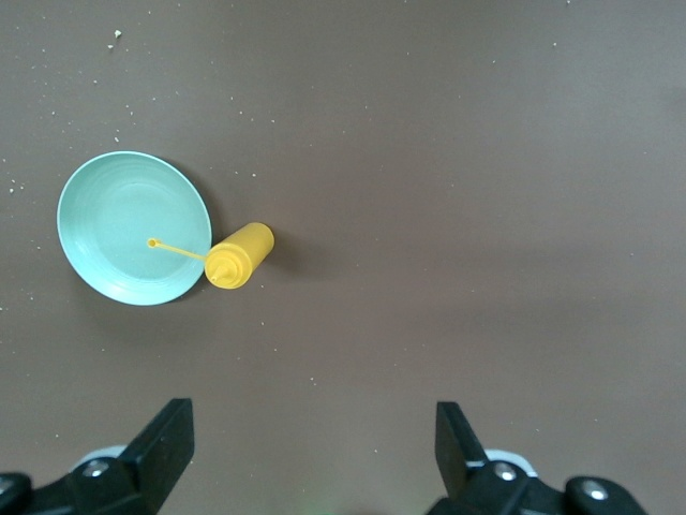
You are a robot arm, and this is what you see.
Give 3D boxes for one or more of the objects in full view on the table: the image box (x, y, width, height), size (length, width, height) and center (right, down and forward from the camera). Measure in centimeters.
yellow squeeze bottle: [205, 222, 69, 67], [4.7, 4.4, 15.9], [-10.9, -0.9, 47.1] cm

